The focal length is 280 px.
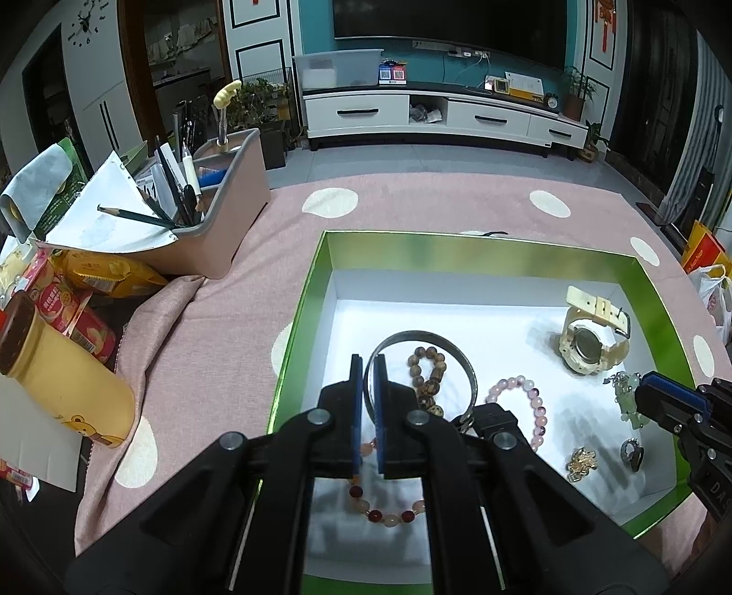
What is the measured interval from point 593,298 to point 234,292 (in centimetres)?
30.7

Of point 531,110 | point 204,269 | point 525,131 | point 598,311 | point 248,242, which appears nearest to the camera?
point 598,311

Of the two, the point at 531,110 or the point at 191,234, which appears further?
the point at 531,110

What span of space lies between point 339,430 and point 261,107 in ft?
6.08

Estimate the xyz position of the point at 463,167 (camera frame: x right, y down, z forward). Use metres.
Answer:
(0.541, -0.677, 1.389)

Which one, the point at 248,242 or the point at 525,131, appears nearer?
the point at 248,242

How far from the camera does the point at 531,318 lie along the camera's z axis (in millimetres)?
214

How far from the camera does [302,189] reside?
0.37 meters

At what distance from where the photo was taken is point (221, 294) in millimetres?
248

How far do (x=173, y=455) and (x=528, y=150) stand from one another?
88.05 inches

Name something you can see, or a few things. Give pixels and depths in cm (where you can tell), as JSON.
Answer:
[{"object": "pink dotted tablecloth", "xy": [412, 206], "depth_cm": 33.1}, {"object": "white floor", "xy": [347, 162], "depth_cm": 144.1}, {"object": "pink bead bracelet", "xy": [535, 398]}, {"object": "red-and-peach bead bracelet", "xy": [389, 517]}, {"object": "thin silver metal bangle", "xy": [426, 337]}]

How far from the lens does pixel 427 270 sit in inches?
7.87

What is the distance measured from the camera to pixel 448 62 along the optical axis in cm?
136.6

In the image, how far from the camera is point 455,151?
1.54 meters

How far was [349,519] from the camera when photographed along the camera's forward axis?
0.411 feet

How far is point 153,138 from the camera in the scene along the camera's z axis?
5.197 feet

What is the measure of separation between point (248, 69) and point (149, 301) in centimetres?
189.7

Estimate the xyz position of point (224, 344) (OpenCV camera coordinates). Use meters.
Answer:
(-0.118, 0.045, 0.211)
